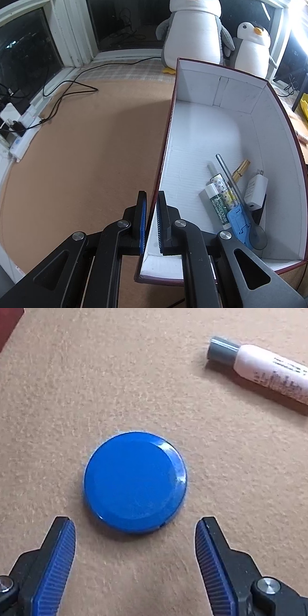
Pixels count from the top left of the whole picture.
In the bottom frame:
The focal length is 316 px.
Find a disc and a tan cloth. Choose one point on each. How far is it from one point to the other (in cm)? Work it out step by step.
Disc: pixel (135, 482), depth ≈ 14.7 cm
Tan cloth: pixel (303, 514), depth ≈ 14.4 cm
Gap in the image plane ≈ 8.9 cm
Depth gap = 14.7 - 14.4 = 0.3 cm
Total distance = sqrt(gap in the image plane^2 + depth gap^2) = sqrt(8.9^2 + 0.3^2) = 8.9 cm
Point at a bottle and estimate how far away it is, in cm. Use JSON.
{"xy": [268, 373], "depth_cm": 15.9}
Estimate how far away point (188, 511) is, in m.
0.152
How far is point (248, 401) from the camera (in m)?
0.171
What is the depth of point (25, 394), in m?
0.189
